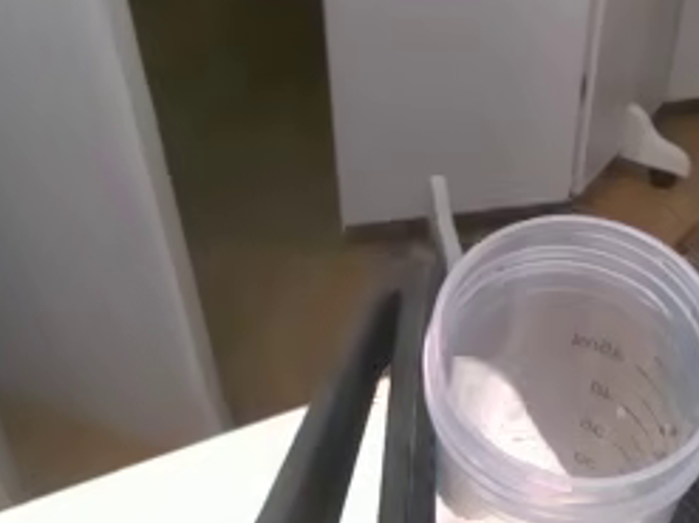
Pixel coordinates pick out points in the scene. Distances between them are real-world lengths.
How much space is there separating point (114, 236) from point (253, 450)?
29.58 inches

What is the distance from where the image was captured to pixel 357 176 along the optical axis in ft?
4.910

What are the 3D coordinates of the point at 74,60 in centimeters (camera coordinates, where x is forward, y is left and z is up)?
(91.6, 25.1, 18.5)

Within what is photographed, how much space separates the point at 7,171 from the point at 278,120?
930mm

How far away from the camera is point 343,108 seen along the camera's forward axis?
141.8cm

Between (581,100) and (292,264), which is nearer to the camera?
(581,100)

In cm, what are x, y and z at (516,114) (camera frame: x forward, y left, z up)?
(145.6, -26.9, 23.2)

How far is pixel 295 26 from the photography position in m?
2.188

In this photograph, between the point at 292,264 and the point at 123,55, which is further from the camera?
the point at 292,264

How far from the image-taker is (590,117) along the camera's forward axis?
4.817 ft

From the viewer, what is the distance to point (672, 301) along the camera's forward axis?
10.3 cm

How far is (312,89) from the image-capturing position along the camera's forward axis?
1.978m

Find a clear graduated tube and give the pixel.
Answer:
[573,450]

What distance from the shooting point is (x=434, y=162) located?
58.96 inches

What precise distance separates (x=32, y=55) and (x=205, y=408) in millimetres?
489

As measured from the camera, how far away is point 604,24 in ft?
4.467

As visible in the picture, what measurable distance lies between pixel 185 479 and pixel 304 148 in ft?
4.983
